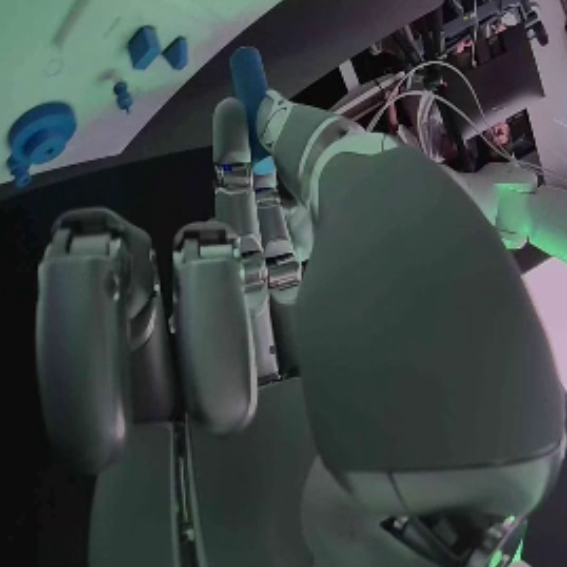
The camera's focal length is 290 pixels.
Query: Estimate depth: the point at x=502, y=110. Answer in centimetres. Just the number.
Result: 98.5
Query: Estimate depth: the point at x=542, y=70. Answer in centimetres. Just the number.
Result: 167.4
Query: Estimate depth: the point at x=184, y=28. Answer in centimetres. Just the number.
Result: 18.1
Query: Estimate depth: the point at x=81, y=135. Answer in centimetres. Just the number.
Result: 24.2
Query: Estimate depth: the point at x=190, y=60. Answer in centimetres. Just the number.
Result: 23.5
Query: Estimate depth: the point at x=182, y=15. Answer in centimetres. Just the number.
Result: 16.5
